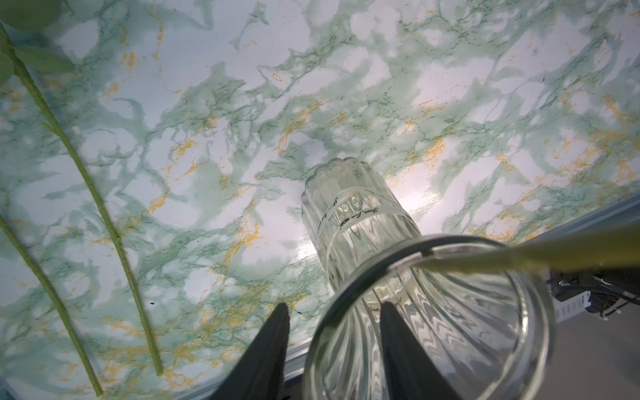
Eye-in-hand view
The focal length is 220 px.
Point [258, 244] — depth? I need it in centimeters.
28.7 cm
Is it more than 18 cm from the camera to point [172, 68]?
Yes
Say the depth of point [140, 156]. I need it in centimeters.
24.6 cm
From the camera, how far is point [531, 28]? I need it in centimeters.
28.1 cm
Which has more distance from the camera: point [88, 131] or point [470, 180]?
Point [470, 180]
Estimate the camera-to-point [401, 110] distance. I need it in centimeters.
27.9 cm
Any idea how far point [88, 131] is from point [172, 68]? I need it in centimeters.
10.7 cm
